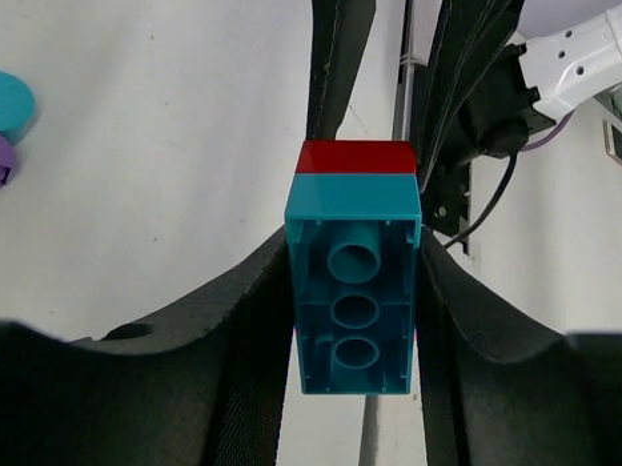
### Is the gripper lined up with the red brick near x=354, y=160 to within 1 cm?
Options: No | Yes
No

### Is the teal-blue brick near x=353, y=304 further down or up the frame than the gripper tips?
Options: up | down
down

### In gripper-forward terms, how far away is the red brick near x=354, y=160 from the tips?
0.3 in

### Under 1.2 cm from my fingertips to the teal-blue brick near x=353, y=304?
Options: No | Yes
No

